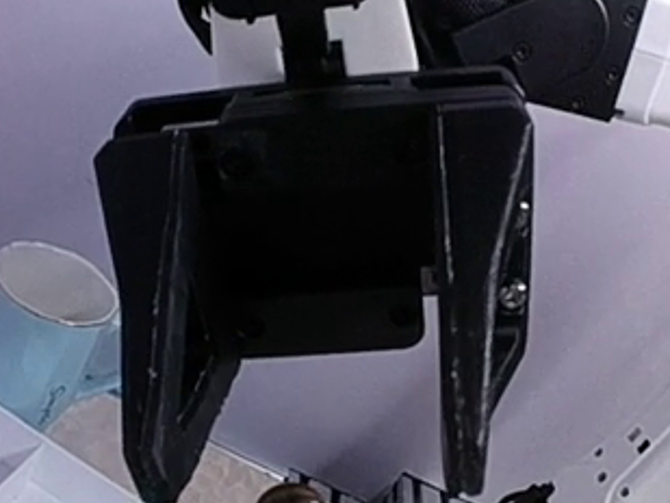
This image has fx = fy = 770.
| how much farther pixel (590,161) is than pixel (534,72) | 343 millimeters. |
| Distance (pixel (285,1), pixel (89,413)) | 444 millimeters. |
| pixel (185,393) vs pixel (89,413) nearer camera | Pixel (185,393). |
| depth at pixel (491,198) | 140 millimeters. |
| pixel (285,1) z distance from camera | 147 millimeters. |
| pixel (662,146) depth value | 569 millimeters. |
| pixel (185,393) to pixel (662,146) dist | 528 millimeters. |
